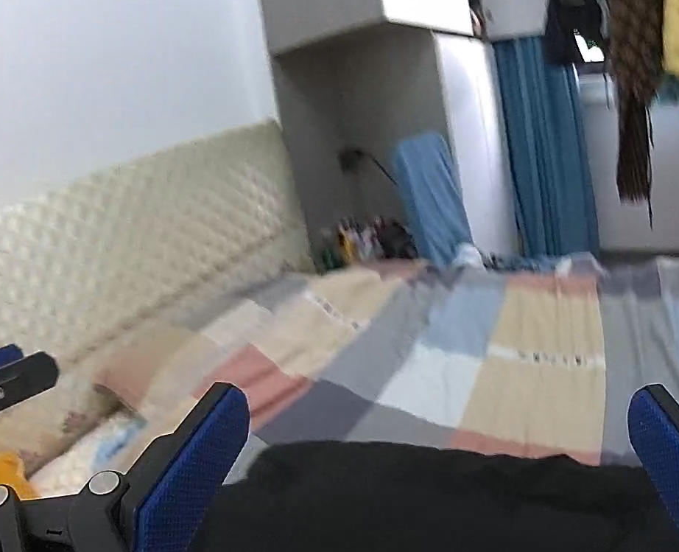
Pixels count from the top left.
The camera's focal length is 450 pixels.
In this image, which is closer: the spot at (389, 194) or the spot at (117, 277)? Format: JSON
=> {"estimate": "spot at (117, 277)"}
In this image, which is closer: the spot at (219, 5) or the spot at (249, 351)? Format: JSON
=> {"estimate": "spot at (249, 351)"}
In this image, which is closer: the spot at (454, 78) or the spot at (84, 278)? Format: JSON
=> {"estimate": "spot at (84, 278)"}
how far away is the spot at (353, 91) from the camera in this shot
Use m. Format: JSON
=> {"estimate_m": 1.67}
